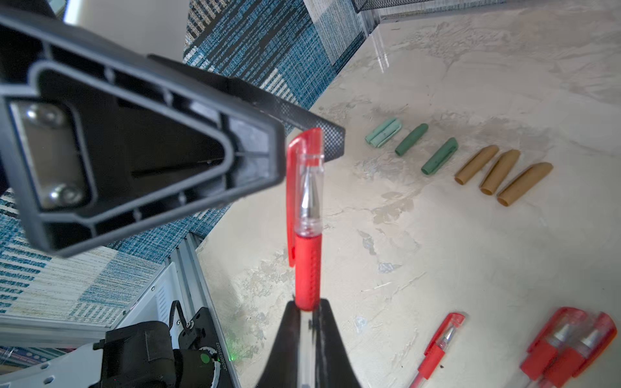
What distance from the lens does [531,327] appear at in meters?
0.192

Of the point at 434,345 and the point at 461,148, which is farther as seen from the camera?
the point at 461,148

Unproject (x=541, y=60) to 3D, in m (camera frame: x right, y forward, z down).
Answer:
(0.323, 0.301, -0.169)

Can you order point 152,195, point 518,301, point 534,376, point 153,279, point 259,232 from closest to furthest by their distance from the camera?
point 152,195, point 534,376, point 518,301, point 259,232, point 153,279

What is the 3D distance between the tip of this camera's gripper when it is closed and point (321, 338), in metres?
0.023

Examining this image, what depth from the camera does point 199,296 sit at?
1.415 feet

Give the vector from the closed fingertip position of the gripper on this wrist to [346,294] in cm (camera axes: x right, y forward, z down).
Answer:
(5.3, 19.3, 7.6)

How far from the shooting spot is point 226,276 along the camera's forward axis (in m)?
0.419

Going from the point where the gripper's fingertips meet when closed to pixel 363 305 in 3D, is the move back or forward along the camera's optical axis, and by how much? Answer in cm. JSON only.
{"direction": "forward", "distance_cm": 17.6}

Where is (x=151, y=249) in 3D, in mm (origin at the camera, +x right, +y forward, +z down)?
(-378, 530, 133)

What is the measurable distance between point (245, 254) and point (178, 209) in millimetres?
381

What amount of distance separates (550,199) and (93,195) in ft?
1.165

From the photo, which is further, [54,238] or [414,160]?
[414,160]

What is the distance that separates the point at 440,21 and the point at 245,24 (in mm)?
402

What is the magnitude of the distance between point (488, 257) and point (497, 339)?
7.0cm

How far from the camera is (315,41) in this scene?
561 mm

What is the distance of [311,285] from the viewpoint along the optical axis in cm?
8.3

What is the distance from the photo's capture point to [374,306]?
0.263 meters

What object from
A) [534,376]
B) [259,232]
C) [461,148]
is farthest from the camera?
[259,232]

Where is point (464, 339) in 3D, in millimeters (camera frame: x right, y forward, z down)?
(151, 209, 134)

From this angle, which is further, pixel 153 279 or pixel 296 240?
pixel 153 279

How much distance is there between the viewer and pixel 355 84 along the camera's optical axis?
49.5 centimetres

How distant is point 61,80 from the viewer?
6.0cm

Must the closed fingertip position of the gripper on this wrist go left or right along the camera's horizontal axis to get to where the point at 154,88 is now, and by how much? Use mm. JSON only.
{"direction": "left", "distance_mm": 40}

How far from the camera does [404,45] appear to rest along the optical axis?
47.4 cm

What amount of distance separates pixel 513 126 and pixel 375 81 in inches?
10.37

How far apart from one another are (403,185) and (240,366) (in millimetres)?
341
